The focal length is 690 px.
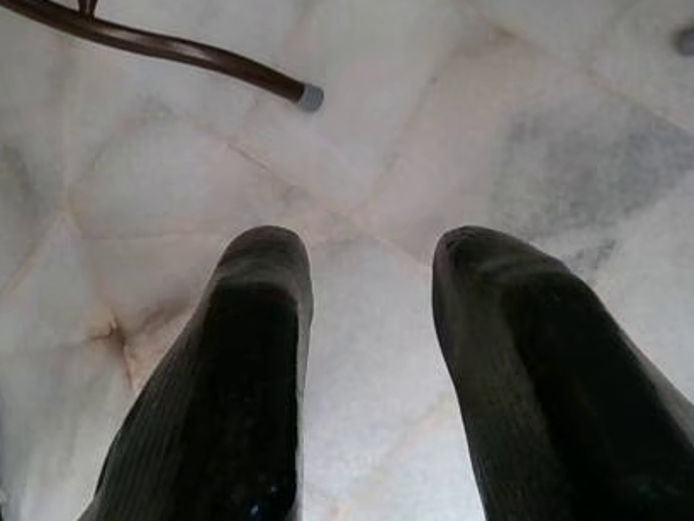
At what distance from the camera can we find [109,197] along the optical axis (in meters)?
0.678

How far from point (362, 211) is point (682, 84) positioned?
1.150 feet

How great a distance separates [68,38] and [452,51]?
1.347 ft

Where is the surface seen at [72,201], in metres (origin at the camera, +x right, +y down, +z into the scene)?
(-0.282, -0.060, 0.676)

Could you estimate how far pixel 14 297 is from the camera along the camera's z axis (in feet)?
2.169

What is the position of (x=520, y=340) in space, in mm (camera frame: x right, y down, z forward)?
(17, 8, 70)

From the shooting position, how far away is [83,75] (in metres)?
0.694

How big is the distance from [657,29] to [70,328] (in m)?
0.670

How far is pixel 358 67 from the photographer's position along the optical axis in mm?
707

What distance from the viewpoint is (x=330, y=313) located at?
0.673 m

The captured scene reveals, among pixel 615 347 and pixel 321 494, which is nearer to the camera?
pixel 615 347

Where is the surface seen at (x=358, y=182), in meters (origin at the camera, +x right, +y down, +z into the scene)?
(0.011, -0.078, 0.691)

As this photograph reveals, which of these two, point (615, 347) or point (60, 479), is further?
point (60, 479)

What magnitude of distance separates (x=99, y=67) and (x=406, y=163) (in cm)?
34.0

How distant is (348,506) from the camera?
651 mm

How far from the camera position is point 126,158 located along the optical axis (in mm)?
684

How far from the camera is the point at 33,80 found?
69.3 cm

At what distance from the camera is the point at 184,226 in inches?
26.64

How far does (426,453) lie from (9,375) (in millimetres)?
408

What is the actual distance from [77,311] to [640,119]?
59.5 cm
